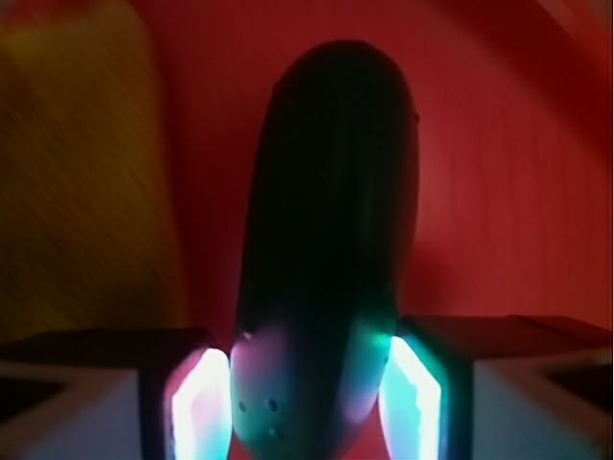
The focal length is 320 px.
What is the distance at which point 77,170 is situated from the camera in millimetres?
81

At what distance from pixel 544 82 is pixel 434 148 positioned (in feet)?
0.15

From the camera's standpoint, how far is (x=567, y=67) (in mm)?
95

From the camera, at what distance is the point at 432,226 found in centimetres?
10.3

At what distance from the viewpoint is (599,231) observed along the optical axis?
11.1 cm

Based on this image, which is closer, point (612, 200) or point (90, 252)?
point (90, 252)

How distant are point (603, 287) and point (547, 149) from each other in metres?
0.07

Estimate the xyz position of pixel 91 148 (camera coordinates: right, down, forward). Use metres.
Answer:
(-0.053, -0.023, 0.081)

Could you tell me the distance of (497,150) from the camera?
100 mm

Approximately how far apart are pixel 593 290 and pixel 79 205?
0.19 m

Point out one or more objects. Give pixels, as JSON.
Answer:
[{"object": "plastic pickle", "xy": [325, 241]}]

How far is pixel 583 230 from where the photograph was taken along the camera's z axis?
0.362 ft

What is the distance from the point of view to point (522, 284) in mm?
112

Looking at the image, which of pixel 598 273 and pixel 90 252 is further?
pixel 598 273

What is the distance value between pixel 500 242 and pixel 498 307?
0.03m

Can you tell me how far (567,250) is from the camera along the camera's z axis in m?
0.11

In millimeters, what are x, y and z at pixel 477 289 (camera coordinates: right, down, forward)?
(66, 20, 110)
